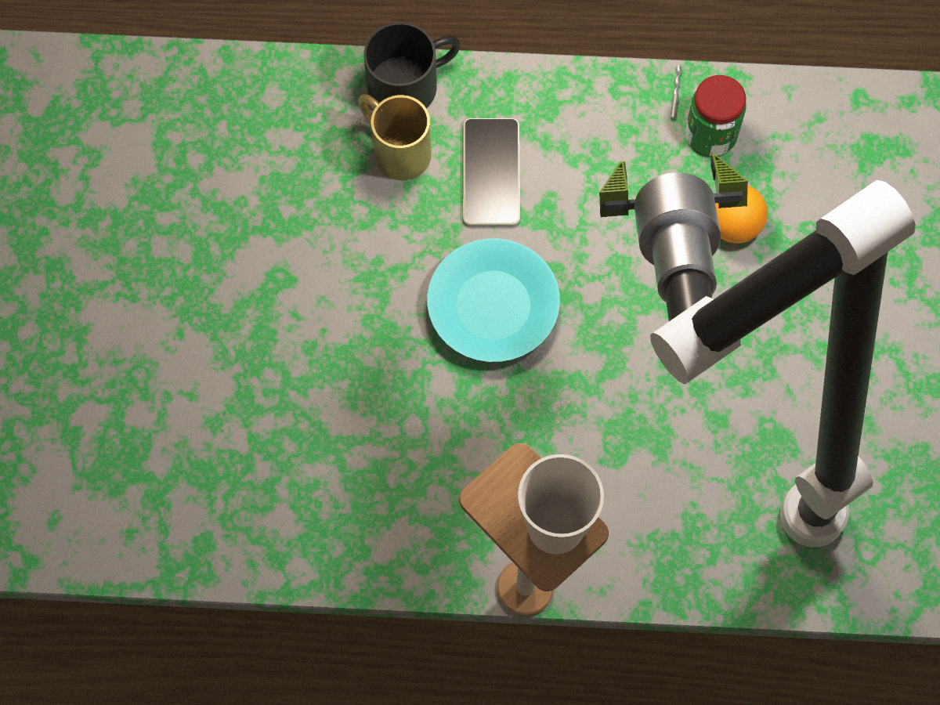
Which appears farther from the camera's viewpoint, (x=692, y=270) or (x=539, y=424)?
(x=539, y=424)

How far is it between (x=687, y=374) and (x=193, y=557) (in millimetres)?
712

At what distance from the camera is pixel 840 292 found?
168.3 cm

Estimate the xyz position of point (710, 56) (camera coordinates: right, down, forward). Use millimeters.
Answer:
(393, -484, 3127)

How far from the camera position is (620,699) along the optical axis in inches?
108.89

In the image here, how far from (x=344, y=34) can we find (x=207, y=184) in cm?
87.9

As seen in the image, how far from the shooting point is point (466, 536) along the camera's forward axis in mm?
2178

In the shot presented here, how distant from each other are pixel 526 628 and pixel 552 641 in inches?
1.65

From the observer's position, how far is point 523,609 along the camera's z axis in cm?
214.1

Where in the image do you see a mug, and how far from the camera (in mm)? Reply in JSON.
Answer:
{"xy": [399, 135], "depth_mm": 2348}

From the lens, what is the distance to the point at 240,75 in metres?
2.381

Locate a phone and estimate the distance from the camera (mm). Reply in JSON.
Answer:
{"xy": [491, 172], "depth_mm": 2325}

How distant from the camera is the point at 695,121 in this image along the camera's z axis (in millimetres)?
2280

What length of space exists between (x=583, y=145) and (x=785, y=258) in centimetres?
73.1

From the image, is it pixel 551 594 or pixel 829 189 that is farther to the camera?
pixel 829 189

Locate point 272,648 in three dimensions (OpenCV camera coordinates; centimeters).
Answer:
(-28.7, 43.1, 279.2)

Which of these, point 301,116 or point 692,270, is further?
point 301,116

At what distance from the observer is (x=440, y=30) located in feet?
10.312

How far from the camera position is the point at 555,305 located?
2.253 metres
